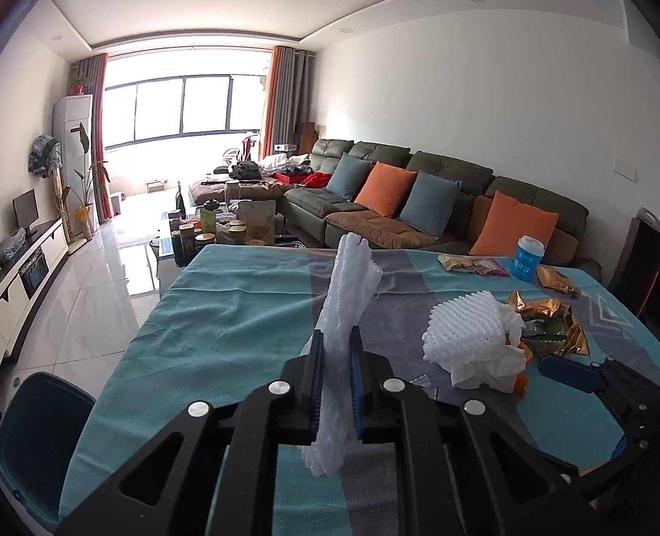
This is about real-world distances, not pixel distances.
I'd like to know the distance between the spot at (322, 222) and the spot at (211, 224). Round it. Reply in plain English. Estimated: 93 centimetres.
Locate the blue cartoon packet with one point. I don't see a blue cartoon packet.
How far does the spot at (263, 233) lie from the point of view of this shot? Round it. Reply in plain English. Roughly 112 centimetres.
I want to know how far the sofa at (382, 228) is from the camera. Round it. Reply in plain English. It's about 153 centimetres away.
